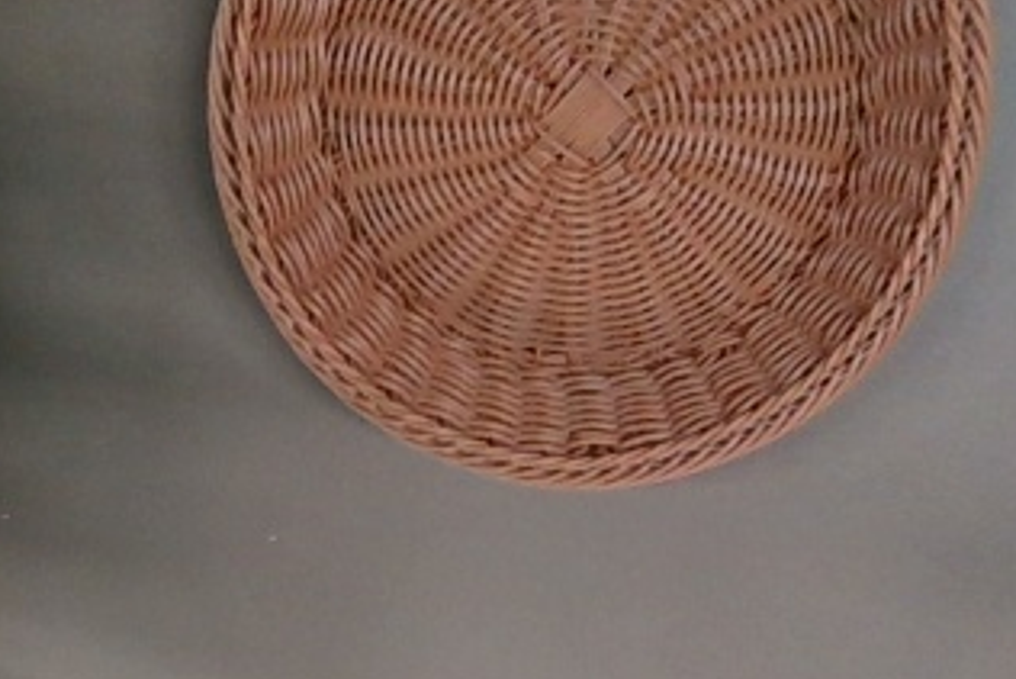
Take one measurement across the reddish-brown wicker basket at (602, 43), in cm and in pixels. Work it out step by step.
Physical size ≈ 29.0 cm
Edges: (213, 102), (988, 102)
Apparent size = 988 − 213 = 775 px
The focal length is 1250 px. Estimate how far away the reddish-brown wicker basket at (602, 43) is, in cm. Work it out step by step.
Distance = focal length × physical size ÷ apparent size = 1250 × 29.0 ÷ 775 = 46.8 cm
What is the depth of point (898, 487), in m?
0.576
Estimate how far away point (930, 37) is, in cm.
45.6
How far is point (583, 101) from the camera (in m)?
0.508
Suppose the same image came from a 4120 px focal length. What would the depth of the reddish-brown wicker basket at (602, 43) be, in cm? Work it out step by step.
Distance = focal length × physical size ÷ apparent size = 4120 × 29.0 ÷ 775 = 154.2 cm
